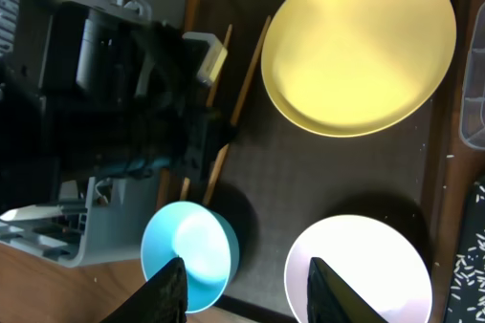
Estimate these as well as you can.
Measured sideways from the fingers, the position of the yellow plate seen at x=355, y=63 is 11.5 centimetres to the right.
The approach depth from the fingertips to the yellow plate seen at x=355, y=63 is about 27.0 centimetres.
